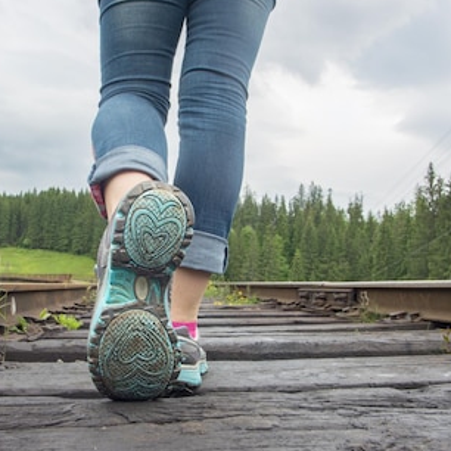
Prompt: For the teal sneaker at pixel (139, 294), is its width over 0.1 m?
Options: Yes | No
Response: No

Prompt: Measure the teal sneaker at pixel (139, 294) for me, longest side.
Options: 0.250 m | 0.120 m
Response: 0.250 m

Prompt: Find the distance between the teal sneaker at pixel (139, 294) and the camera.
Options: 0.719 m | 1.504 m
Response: 0.719 m

